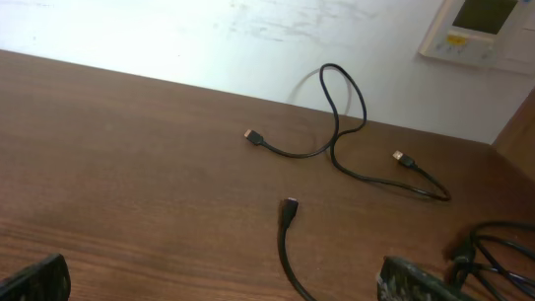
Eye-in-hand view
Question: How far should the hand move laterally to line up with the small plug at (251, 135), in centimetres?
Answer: Looks like 3.6 cm to the right.

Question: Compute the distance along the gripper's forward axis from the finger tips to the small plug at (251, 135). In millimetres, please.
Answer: Close to 379 mm.

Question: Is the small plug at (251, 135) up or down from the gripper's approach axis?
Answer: Go down.

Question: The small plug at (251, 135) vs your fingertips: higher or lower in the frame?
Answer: In the frame, the small plug at (251, 135) appears higher than the fingertips.

